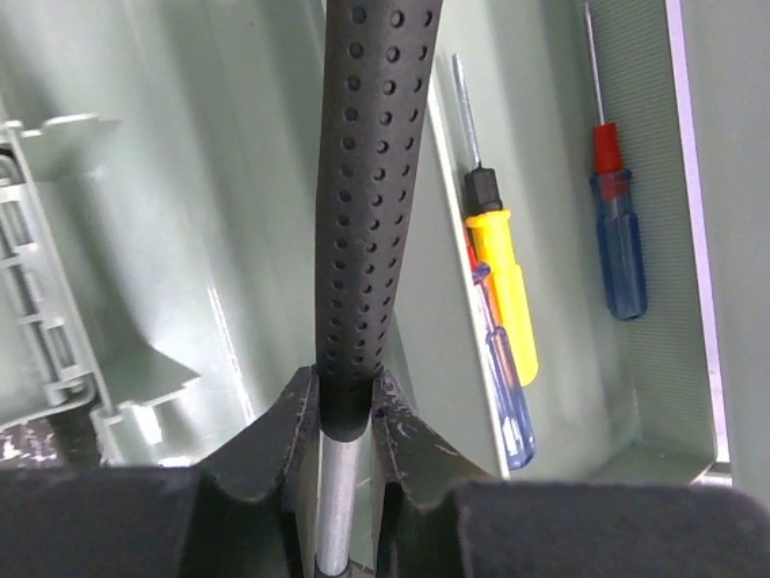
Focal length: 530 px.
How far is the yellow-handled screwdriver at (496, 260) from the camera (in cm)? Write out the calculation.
Actual size ≈ 14.5 cm
Edges: (455, 54), (521, 383)
Size in pixels = √((521 - 455)² + (383 - 54)²) = 336 px
Distance = focal length × actual size / size in pixels = 530 × 14.5 / 336 = 22.9 cm
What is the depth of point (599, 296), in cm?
29.1
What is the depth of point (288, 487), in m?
0.068
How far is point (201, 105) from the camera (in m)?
0.302
